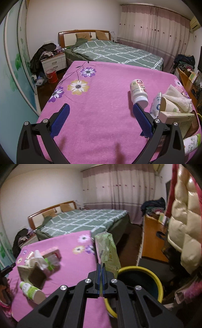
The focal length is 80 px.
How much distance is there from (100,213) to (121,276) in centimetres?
171.8

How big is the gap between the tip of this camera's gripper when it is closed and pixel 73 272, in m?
0.173

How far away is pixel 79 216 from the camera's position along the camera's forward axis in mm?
1868

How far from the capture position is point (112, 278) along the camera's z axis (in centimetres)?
8.7

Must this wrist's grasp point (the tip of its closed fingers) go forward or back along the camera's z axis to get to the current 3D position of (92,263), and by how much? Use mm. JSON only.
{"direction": "forward", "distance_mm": 158}

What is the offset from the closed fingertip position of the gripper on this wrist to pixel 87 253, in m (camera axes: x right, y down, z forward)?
(-0.057, -0.006, 0.206)

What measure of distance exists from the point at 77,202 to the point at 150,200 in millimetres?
2725

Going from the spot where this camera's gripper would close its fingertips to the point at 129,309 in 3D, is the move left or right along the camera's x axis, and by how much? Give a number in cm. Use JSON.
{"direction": "right", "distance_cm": 2.0}

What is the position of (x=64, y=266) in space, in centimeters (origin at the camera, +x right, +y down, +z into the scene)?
(-14.4, 8.1, 28.4)

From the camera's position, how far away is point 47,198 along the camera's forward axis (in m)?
1.720

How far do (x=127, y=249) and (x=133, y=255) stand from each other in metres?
0.208

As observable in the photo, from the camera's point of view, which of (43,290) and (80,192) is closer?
(43,290)

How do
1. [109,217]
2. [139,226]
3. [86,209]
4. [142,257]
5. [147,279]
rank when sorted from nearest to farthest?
[147,279] → [142,257] → [109,217] → [139,226] → [86,209]

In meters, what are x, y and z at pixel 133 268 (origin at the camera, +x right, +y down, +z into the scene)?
(0.145, 0.097, 0.304)

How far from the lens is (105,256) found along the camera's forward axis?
126 millimetres

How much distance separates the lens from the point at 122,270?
304 mm

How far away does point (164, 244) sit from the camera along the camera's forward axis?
0.502m

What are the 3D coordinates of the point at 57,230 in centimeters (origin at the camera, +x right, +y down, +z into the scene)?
(-73.9, -28.2, 117.3)

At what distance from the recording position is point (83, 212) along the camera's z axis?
2245mm

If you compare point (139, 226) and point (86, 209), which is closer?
point (139, 226)

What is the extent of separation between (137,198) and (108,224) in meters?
2.023

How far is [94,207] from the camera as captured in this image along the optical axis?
3.031 m

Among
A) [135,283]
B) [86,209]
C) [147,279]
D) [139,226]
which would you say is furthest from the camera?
[86,209]

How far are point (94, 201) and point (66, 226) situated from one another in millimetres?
2292

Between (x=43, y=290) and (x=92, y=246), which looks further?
(x=92, y=246)

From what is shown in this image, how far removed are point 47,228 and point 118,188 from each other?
8.513 feet

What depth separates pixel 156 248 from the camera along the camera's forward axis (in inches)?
22.35
